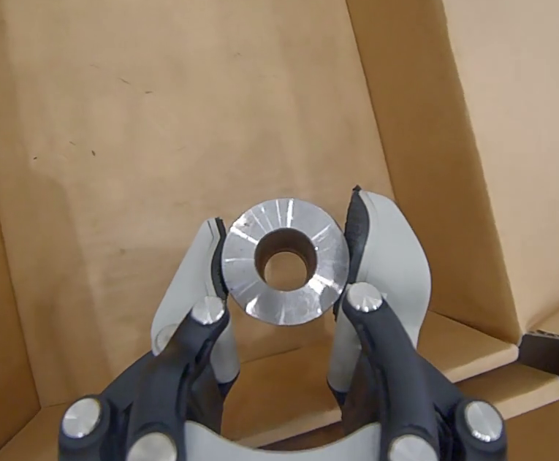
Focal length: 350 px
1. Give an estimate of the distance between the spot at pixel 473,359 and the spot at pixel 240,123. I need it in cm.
roughly 15.3cm
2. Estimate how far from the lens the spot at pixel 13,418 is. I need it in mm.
roughly 152mm
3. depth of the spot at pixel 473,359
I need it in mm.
roughly 126mm
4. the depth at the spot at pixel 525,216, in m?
roughly 0.137m
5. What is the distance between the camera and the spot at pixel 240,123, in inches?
roughly 7.3in
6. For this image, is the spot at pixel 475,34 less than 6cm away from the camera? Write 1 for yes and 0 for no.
0
